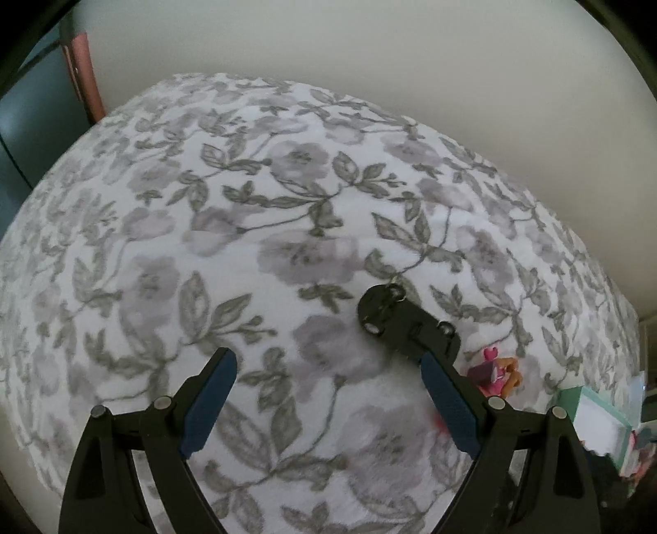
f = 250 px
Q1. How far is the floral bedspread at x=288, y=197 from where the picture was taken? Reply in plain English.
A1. The photo places the floral bedspread at x=288, y=197 at a depth of 21.6 cm.

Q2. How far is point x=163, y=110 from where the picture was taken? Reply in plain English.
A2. The photo places point x=163, y=110 at a depth of 28.6 cm.

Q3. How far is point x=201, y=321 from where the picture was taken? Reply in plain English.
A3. The photo places point x=201, y=321 at a depth of 16.3 cm.

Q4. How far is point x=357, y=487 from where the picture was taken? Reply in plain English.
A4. The photo places point x=357, y=487 at a depth of 12.7 cm.

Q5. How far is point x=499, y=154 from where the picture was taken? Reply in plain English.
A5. The photo places point x=499, y=154 at a depth of 29.1 cm.

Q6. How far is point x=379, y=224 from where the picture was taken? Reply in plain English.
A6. The photo places point x=379, y=224 at a depth of 21.3 cm.

